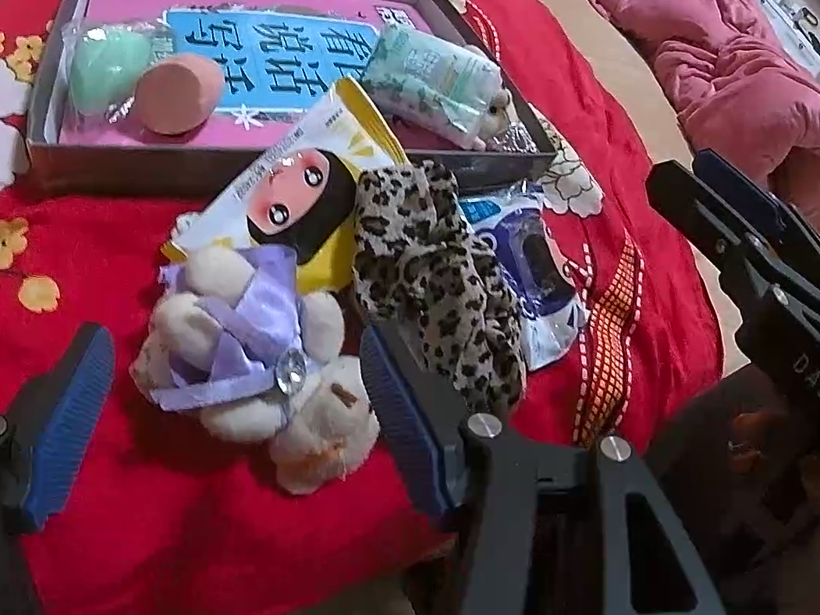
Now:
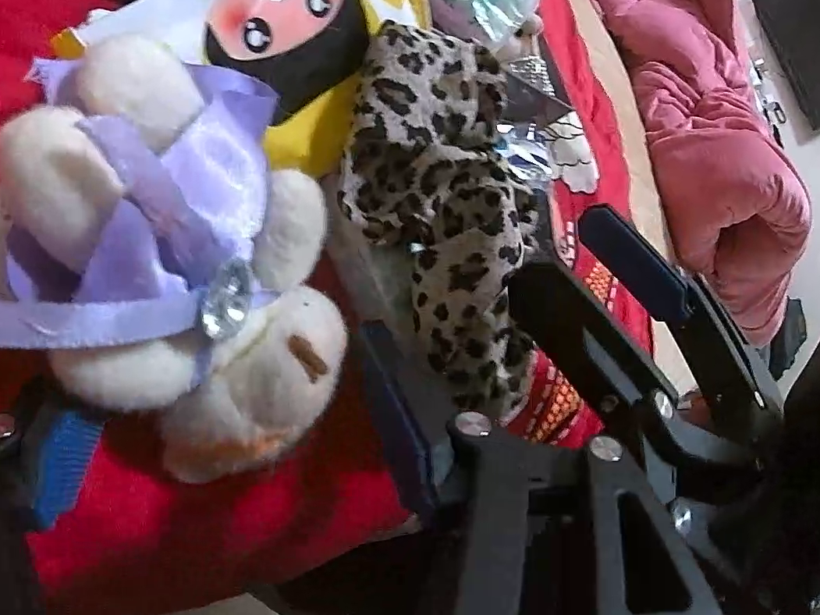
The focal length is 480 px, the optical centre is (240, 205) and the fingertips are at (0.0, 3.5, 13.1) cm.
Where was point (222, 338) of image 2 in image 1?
[292, 393]
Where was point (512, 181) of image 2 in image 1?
[475, 251]
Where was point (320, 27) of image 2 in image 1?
[318, 193]
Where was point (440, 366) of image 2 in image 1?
[449, 387]
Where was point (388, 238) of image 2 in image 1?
[397, 313]
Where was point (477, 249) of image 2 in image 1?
[451, 307]
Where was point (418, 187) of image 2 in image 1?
[402, 278]
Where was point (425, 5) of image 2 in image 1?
[394, 140]
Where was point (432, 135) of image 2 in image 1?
[407, 240]
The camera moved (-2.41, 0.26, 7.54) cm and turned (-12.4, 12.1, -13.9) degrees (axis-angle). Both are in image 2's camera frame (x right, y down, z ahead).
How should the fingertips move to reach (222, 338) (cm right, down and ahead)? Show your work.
Same point in image 1: (292, 393)
Lens distortion: small
Without the rotation = (292, 393) rotated by (12.4, -12.1, 13.9) degrees = (159, 277)
Disparity in x = 159 - 222 = -63 px
Pixels from centre = 159 - 240 = -81 px
Depth = (focal length * move right - pixels from centre * move ahead) / disparity = (480 * (-2.41) - (-81) * 7.54) / (-63) = (-1156.8 - (-610.74)) / (-63) = -546.06 / (-63) = 8.7 cm
Right of the camera = (x - centre x) * depth / focal length = (222 - 240) * 8.7 / 480 = -0.3 cm
Down from the camera = (y - centre y) * depth / focal length = (338 - 205) * 8.7 / 480 = 2.4 cm
Offset = (right, down, depth) - fingertips = (-0.3, 2.4, 8.7) - (0.0, 3.5, 13.1) = (-0.3, -1.1, -4.4) cm
Is that point where the fingertips would close? no
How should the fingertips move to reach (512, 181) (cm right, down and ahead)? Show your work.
Same point in image 1: (475, 251)
Lens distortion: noticeable, but triangulation still works here
Without the rotation = (475, 251) rotated by (12.4, -12.1, 13.9) degrees = (355, 187)
Disparity in x = 355 - 512 = -157 px
Pixels from centre = 355 - 240 = 115 px
Depth = (focal length * move right - pixels from centre * move ahead) / disparity = (480 * (-2.41) - 115 * 7.54) / (-157) = (-1156.8 - 867.1) / (-157) = -2023.9 / (-157) = 12.9 cm
Right of the camera ≈ 8.2 cm
Down from the camera ≈ -0.7 cm
Offset = (right, down, depth) - fingertips = (8.2, -0.7, 12.9) - (0.0, 3.5, 13.1) = (8.2, -4.2, -0.2) cm
Is that point where the fingertips would close? no
